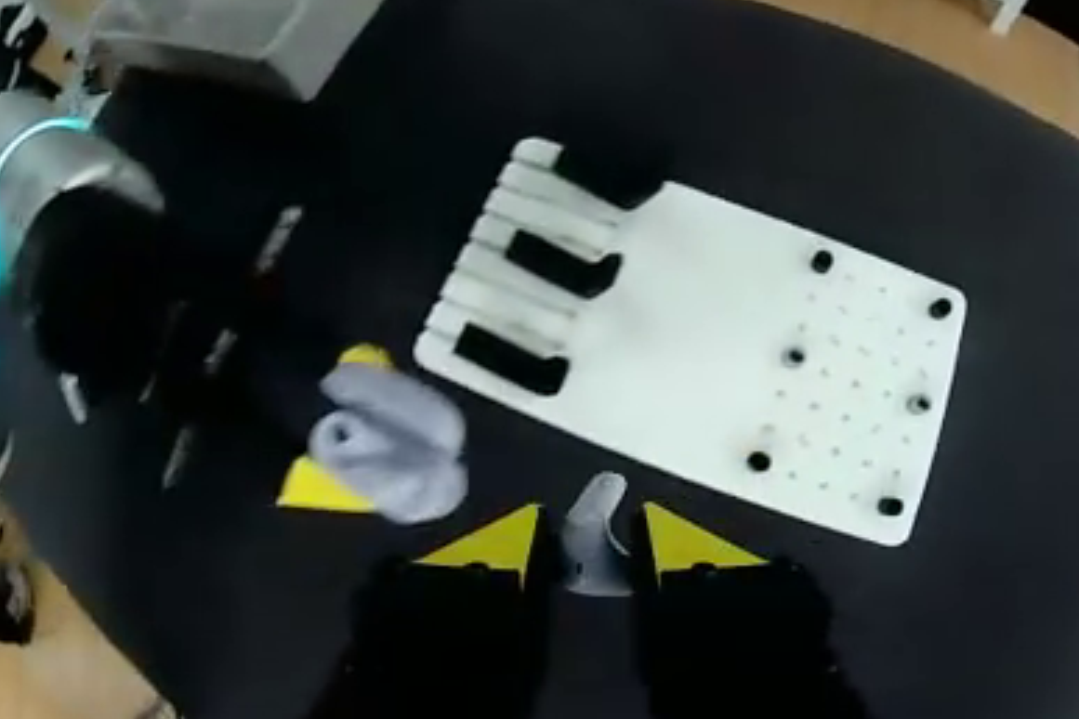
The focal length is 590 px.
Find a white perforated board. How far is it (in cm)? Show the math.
Location: (687, 385)
Edge pixels: (652, 466), (746, 210)
Apparent size = √((746 − 652)² + (466 − 210)²) = 273 px
Real size ≈ 15.6 cm
Depth = focal length × real size ÷ apparent size = 590 × 15.6 ÷ 273 = 33.7 cm
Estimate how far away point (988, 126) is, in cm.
35.8
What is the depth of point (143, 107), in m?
0.42
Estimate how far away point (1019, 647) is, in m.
0.25
